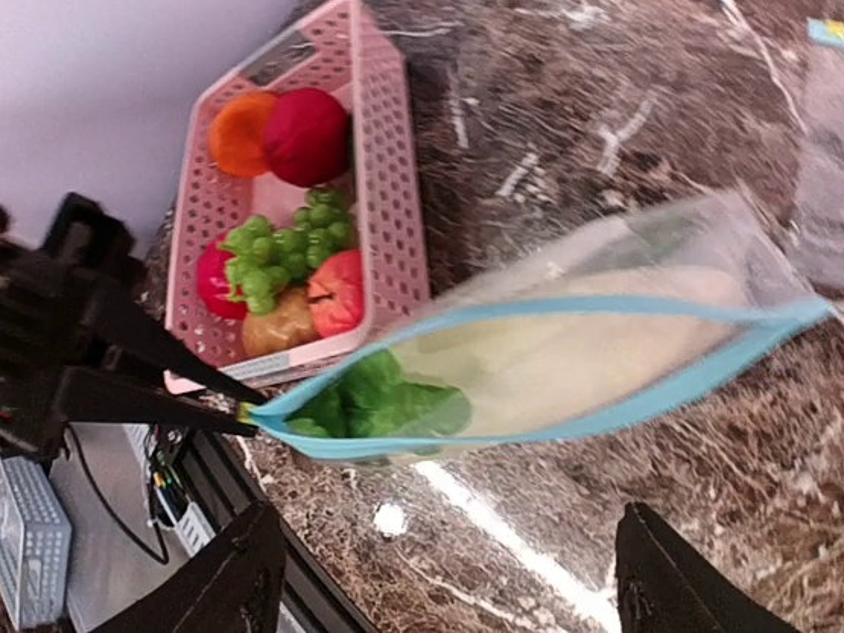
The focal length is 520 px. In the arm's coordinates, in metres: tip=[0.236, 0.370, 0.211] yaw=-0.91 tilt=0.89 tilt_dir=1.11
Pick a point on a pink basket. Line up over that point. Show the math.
Pink basket: at (356, 63)
Where the gripper would land: (627, 467)
Error right in the image ≈ -0.139 m
Error up in the image ≈ 0.268 m
Image right, in the arm's axes = (cos(yaw), sin(yaw)) = (cos(-0.91), sin(-0.91)) = (0.614, -0.790)
Image up, in the arm's axes = (-sin(yaw), cos(yaw)) = (0.790, 0.614)
Move = error right × image right + error up × image up = -0.139 × (0.614, -0.790) + 0.268 × (0.790, 0.614) = (0.126, 0.274) m
Goal = tip + move = (0.236, 0.370) + (0.126, 0.274) = (0.362, 0.644) m
Distance to move = √(0.126² + 0.274²) = 0.302 m
Lined up before moving (within 0.02 m)? 0.302 ≥ 0.02, so no
